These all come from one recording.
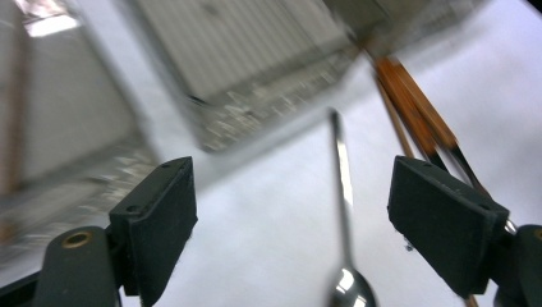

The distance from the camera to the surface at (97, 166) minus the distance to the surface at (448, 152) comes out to -5.6 cm.
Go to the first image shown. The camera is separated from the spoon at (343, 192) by 22.6 cm.
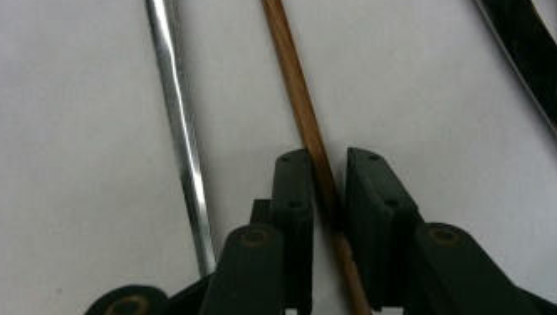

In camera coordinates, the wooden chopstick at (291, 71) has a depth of 10.7 cm.
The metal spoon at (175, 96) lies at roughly 10.7 cm from the camera.
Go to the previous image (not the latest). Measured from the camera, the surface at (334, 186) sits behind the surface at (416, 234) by 13.9 cm.
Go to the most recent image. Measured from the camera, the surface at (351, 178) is 9.0 cm away.
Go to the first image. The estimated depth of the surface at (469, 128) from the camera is 27.3 cm.
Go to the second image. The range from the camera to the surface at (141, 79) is 10.7 cm.
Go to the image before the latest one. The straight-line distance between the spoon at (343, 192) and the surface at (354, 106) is 8.4 cm.
